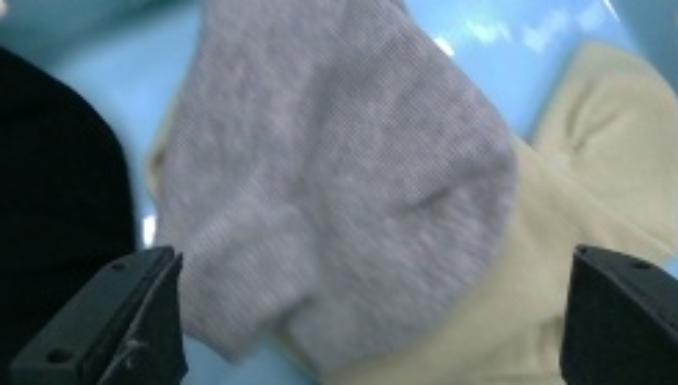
* **point column 485, row 167 depth (from camera):** 0.140 m
* **grey sock position in the image:** column 352, row 178
